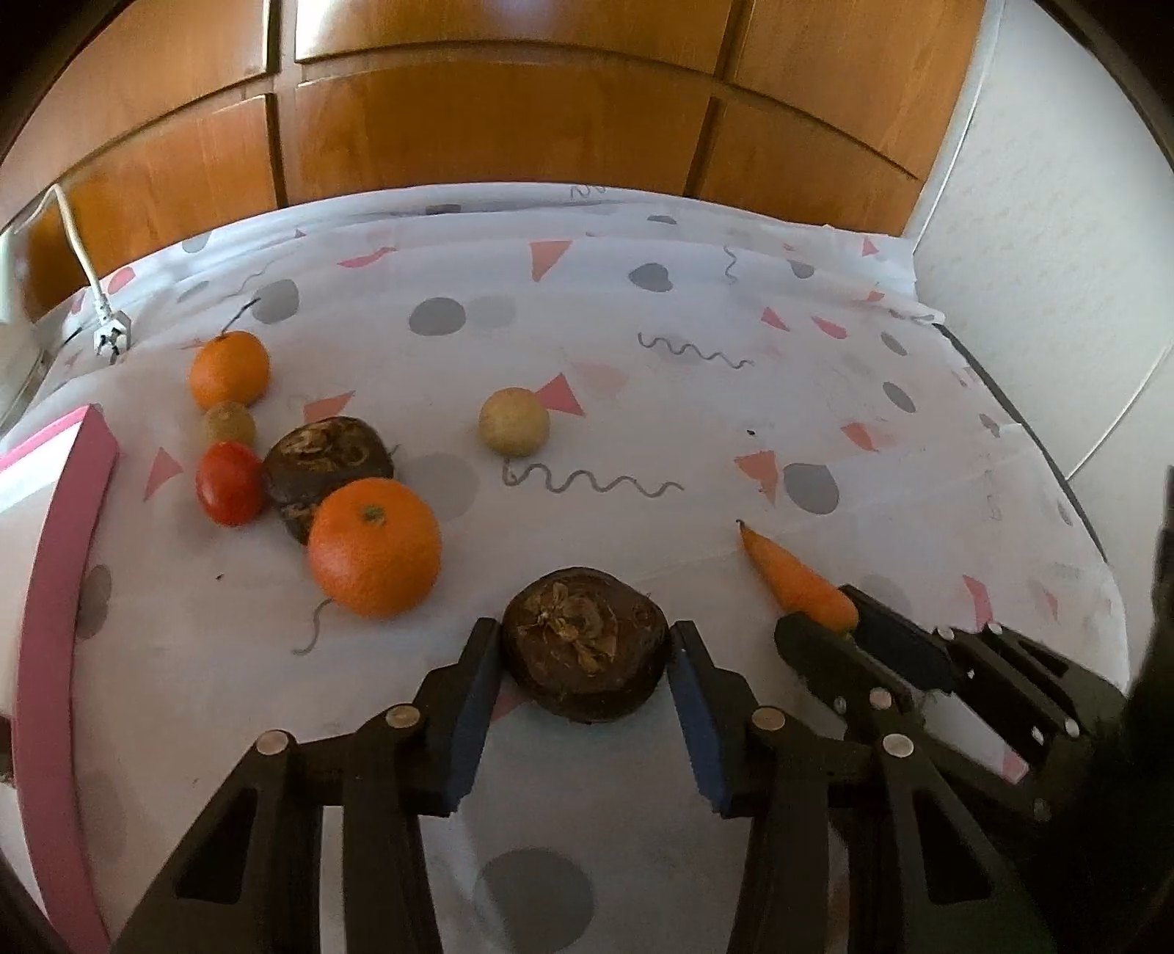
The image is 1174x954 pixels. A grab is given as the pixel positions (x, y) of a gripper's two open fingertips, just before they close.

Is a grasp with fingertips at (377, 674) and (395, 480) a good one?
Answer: Yes

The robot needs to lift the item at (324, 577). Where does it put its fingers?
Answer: [[295, 608], [473, 525]]

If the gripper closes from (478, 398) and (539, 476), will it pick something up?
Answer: Yes

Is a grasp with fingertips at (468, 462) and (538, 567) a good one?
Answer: No

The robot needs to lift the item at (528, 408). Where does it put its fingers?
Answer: [[459, 456], [554, 404]]

